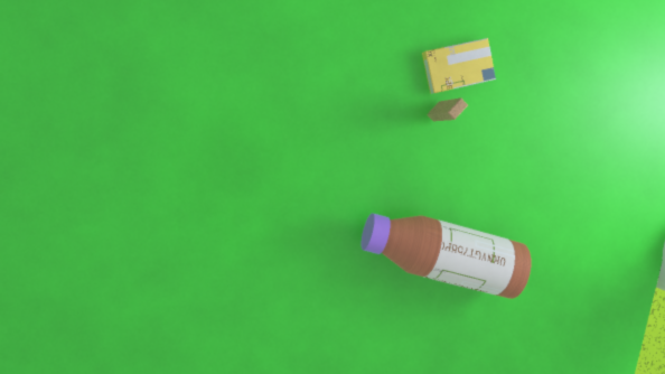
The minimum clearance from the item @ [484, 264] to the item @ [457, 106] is 78 millimeters.
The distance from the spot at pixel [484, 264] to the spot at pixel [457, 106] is 125 millimeters.
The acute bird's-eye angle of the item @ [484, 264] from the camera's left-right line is 16 degrees.
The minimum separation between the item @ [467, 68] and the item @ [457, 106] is 8 millimeters.
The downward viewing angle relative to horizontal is 80 degrees.
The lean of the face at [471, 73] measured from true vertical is 90 degrees.
